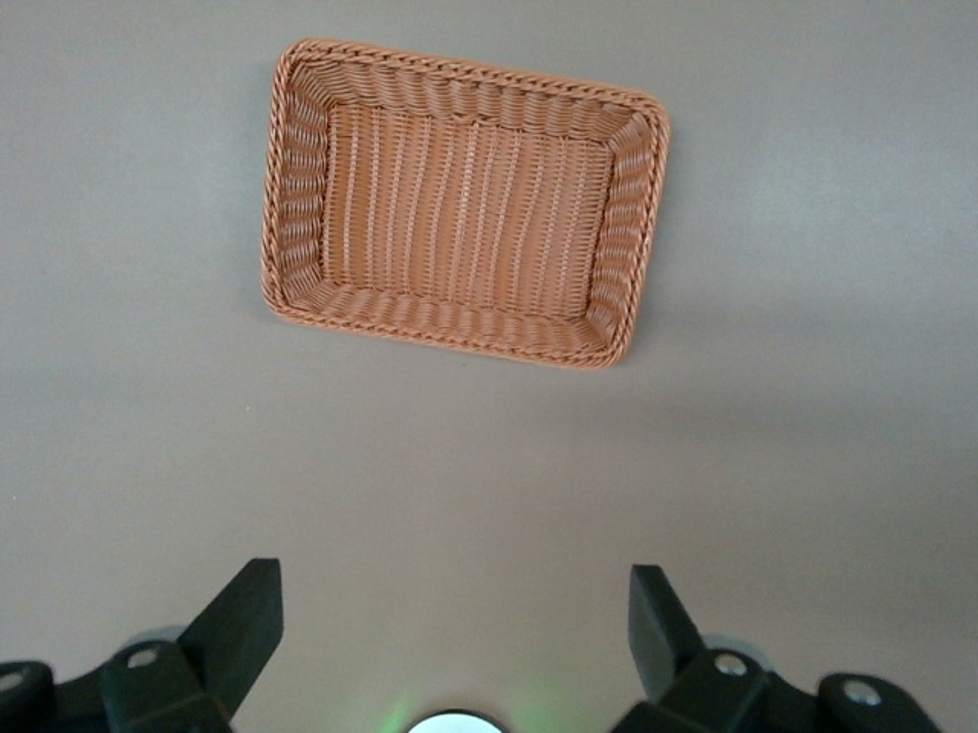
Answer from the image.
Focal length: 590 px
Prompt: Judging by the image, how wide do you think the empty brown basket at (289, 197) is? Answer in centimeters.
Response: roughly 24.4 centimeters

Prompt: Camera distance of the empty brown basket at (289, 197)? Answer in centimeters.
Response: That's 54.2 centimeters.

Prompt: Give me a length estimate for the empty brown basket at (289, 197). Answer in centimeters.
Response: 34.7 centimeters.

